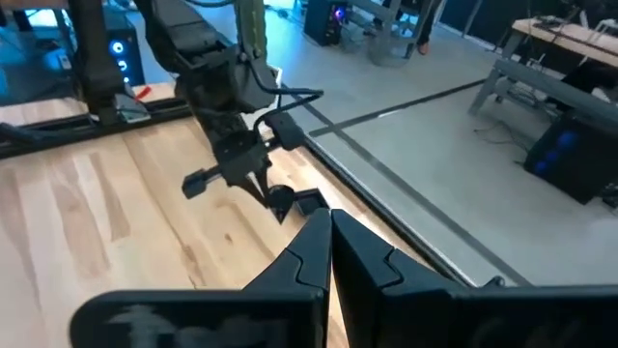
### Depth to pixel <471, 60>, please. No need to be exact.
4.3 m

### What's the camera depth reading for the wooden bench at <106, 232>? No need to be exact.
0.5 m

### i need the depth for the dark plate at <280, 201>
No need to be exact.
0.6 m

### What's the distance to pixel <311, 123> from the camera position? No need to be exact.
2.5 m

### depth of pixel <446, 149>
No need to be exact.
2.5 m

